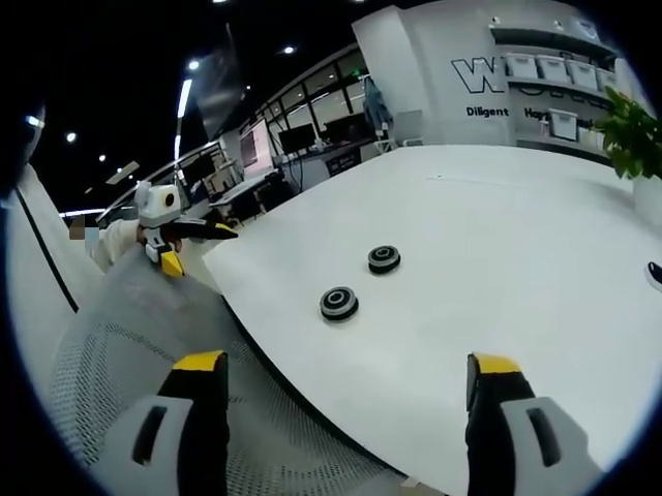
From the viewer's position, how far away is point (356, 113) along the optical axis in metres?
3.269

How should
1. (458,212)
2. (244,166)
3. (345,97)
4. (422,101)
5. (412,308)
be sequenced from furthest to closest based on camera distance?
(345,97)
(422,101)
(244,166)
(458,212)
(412,308)

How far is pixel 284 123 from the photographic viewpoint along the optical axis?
432.7cm

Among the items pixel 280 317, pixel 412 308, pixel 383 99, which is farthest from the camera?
pixel 383 99

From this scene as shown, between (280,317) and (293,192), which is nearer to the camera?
(280,317)

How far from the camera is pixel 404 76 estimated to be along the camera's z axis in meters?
1.820

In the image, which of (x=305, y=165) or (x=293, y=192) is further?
(x=293, y=192)

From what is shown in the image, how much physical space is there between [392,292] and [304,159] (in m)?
2.334

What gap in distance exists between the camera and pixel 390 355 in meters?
0.184

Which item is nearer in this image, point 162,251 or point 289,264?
point 162,251

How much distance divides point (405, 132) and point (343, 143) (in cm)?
75.2

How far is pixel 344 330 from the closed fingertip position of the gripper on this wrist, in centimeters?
10.3

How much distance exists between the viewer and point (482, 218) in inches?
12.60

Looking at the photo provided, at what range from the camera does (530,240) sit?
0.236 metres

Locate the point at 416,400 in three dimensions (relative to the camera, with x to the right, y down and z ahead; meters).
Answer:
(0.059, 0.117, 0.139)

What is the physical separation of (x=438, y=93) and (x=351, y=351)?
2.738 m

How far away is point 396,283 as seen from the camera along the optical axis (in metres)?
0.263

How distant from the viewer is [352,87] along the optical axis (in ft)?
9.805

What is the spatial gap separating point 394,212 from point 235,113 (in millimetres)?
701

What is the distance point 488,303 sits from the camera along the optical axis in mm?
190

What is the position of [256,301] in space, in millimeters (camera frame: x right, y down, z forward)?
(-134, 74, 317)

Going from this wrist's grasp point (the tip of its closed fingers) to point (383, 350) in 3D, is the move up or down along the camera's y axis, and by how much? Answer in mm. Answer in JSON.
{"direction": "down", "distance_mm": 30}

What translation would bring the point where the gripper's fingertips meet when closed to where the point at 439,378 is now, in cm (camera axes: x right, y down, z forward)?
(7.6, 4.2, 2.2)

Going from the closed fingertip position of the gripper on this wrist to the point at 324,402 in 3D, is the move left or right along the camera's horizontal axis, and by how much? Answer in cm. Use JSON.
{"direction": "left", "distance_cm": 2.0}

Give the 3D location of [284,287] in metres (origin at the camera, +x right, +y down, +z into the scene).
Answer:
(-0.088, 0.052, 0.325)

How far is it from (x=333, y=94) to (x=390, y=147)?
1.972 m

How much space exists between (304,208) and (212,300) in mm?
387
